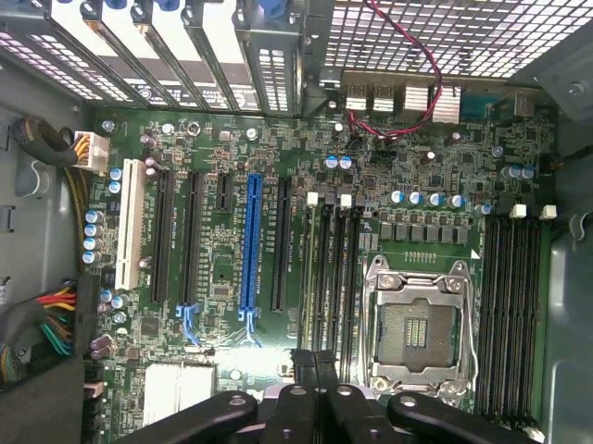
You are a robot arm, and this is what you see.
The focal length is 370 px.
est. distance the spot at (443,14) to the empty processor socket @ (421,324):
0.184 m
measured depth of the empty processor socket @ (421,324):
0.247 m
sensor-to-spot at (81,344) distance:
0.230 m
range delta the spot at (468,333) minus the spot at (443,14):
0.092 m
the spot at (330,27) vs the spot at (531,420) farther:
the spot at (531,420)
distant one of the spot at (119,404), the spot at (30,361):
the spot at (119,404)
